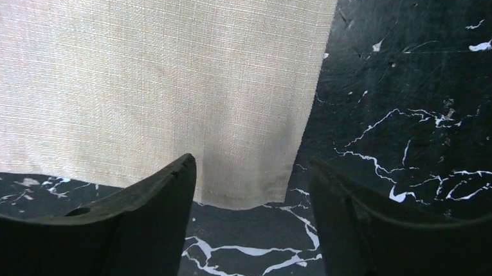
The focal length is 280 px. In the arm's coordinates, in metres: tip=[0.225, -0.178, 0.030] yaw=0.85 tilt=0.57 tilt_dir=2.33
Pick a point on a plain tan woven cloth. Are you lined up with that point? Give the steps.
Plain tan woven cloth: pixel (154, 65)
Where the gripper would land: (249, 148)
Error right in the picture ≈ -0.050 m
Error up in the picture ≈ 0.049 m
Picture right, in the arm's axes = (cos(yaw), sin(yaw)) = (cos(0.85), sin(0.85)) = (0.660, 0.751)
Picture up, in the arm's axes = (-sin(yaw), cos(yaw)) = (-0.751, 0.660)
Move = error right × picture right + error up × picture up = -0.050 × (0.660, 0.751) + 0.049 × (-0.751, 0.660) = (-0.070, -0.005) m
Target = tip + move = (0.225, -0.178) + (-0.070, -0.005) = (0.155, -0.183) m
Length of the move = √((-0.070)² + (-0.005)²) = 0.070 m
Lined up (within 0.02 m)? 0.070 ≥ 0.02, so no
